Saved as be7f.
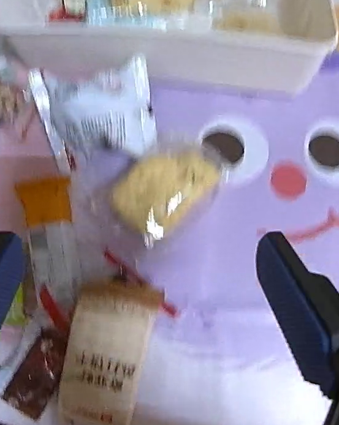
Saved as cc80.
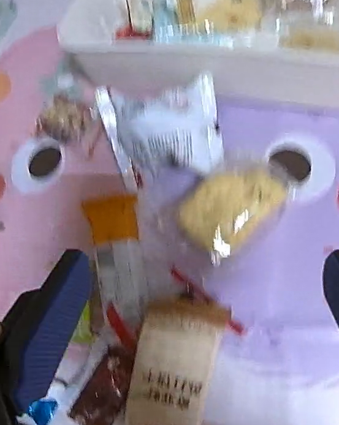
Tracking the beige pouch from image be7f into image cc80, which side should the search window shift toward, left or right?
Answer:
right
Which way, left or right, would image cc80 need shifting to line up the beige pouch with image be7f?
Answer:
left
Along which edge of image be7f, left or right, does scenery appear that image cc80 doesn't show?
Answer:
right
